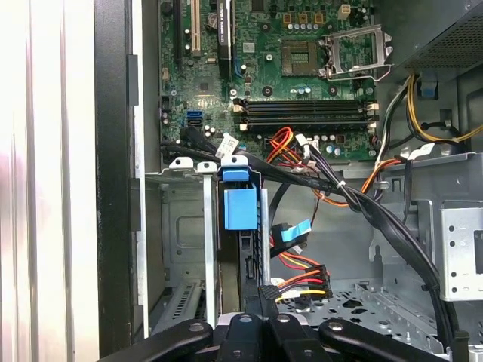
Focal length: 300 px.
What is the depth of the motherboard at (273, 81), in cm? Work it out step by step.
Actual size ≈ 24.2 cm
Edges: (161, 81), (373, 81)
Size in the image = 373 − 161 = 212 px
Depth = focal length × actual size ÷ size in the image = 300 × 24.2 ÷ 212 = 34.2 cm
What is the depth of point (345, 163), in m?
0.350
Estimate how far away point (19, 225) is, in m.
0.342
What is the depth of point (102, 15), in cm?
17.6
